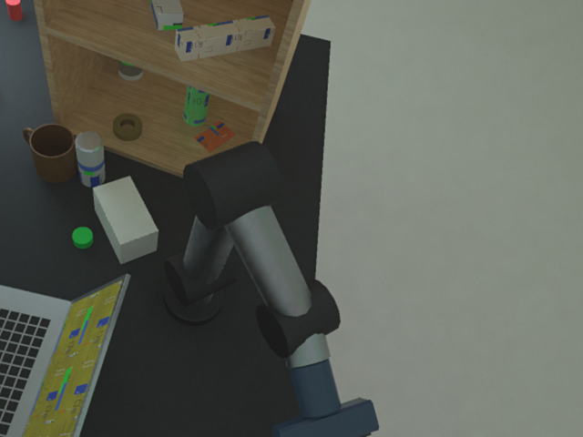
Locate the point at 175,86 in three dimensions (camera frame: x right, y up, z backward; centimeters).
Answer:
(-28.5, 32.4, -137.0)

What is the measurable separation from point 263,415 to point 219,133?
644 millimetres

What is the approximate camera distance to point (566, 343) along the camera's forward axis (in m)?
2.331

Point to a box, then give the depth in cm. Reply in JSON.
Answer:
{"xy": [125, 219], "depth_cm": 108.0}

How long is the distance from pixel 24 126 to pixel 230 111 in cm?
47.2

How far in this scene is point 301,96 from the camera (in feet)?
4.845

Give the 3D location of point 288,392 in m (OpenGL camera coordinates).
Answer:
(-0.007, -0.333, -1.082)

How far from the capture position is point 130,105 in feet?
4.294

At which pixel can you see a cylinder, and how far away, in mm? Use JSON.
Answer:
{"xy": [82, 238], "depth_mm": 1110}

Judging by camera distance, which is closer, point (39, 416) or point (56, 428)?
point (56, 428)

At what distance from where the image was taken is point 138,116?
1.274 m

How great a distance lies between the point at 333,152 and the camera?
99.76 inches

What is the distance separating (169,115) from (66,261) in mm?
429

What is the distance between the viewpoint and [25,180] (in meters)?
1.164

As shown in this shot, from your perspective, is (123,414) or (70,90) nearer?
(123,414)

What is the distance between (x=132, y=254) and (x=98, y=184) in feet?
0.620

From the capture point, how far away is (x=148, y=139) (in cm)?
127.3

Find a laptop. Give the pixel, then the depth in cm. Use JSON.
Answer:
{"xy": [1, 362], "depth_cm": 96.8}

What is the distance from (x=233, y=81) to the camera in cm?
102.8
